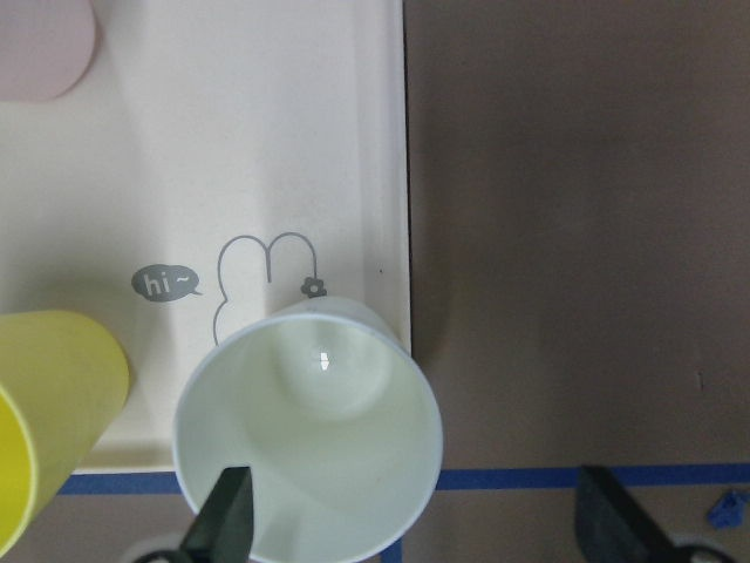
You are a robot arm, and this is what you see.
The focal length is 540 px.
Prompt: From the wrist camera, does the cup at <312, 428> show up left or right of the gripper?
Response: Left.

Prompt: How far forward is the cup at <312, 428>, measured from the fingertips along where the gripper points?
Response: Approx. 7.2 cm.

